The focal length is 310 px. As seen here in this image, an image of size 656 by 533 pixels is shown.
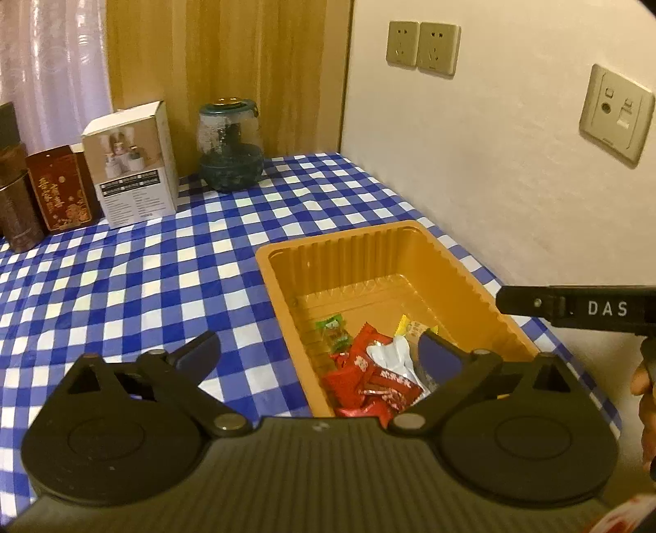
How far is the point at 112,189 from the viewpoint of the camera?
1.363ft

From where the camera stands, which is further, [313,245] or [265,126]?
[265,126]

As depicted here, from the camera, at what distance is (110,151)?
376 millimetres

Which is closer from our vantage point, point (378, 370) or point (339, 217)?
point (378, 370)

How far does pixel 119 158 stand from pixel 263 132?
12.87 inches

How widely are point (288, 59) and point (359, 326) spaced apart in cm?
54.4

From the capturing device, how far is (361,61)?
21.85 inches

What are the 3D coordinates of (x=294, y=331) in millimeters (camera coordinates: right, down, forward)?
(-20, 59, 247)

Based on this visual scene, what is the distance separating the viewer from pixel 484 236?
0.415m

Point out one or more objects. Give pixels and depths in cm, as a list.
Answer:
- checked bench (144, 279): 37.0 cm

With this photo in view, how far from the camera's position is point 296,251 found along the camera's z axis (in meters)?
0.336

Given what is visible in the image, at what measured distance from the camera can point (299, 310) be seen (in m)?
0.344

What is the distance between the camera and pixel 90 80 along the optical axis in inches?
34.58

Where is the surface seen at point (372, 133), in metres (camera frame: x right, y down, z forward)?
(0.113, -0.267, 0.605)

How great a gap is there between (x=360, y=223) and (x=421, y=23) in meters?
0.367

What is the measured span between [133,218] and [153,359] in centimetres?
47.6

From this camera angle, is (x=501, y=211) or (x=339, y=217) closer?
(x=501, y=211)

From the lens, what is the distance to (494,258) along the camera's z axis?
40.4 cm
